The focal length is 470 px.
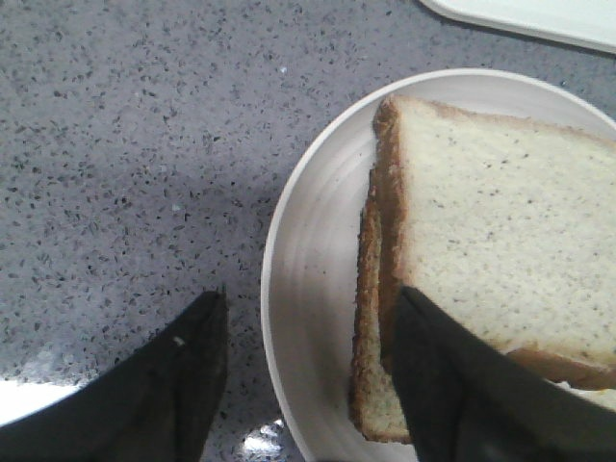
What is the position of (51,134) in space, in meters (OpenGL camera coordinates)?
(-0.105, 0.031, -0.195)

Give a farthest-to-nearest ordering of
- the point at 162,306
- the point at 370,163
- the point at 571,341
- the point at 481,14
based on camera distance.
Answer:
the point at 481,14 → the point at 370,163 → the point at 162,306 → the point at 571,341

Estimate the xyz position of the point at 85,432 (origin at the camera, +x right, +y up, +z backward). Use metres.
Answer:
(-0.030, -0.030, -0.064)

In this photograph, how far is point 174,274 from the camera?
0.19 meters

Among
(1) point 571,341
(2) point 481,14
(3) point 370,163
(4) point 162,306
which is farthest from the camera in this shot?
(2) point 481,14

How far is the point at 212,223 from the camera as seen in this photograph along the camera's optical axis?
199 mm

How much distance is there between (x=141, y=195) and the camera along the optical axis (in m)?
0.20

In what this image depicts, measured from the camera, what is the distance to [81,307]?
18.2 cm

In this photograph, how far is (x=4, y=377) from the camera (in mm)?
172

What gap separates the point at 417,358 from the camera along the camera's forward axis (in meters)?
0.10

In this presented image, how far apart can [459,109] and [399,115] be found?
0.03m

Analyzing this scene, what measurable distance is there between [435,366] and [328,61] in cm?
17.0

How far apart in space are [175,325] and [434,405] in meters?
0.05

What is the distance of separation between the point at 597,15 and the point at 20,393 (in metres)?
0.33

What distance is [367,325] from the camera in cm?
18.5

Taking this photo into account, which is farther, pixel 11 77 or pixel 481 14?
pixel 481 14

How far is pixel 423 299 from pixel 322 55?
151 mm

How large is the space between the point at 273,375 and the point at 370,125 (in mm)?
111

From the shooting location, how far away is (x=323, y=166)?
0.20 m

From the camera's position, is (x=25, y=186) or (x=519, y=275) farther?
(x=25, y=186)

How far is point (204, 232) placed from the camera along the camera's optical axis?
0.648 ft

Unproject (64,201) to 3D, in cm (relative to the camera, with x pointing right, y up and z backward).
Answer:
(-9.7, 0.3, -19.0)

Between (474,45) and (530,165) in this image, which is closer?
(530,165)
